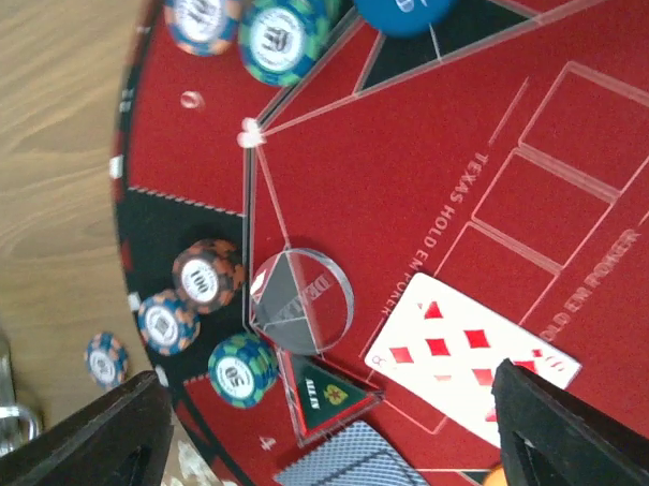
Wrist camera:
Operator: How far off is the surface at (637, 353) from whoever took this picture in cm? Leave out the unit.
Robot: 17.7
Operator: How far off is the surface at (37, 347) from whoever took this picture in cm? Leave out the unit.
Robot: 36.6
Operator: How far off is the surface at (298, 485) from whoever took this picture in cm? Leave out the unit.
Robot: 26.8
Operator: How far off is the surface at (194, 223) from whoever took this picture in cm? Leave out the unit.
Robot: 26.0
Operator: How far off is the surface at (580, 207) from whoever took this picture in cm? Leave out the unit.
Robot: 17.4
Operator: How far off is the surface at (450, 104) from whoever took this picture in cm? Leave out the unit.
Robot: 18.6
